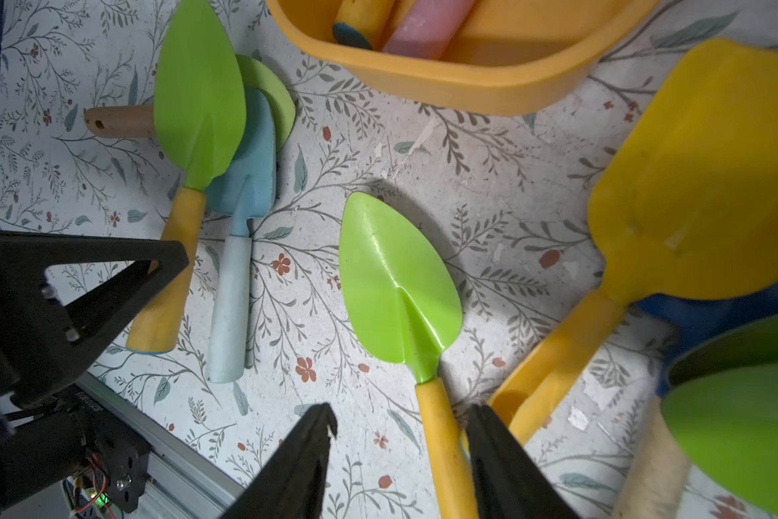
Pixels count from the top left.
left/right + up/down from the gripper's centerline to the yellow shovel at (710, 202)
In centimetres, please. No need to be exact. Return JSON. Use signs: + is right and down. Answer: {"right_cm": 13, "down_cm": -5}
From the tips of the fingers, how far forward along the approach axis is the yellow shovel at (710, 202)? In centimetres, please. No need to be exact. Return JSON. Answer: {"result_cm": 6}
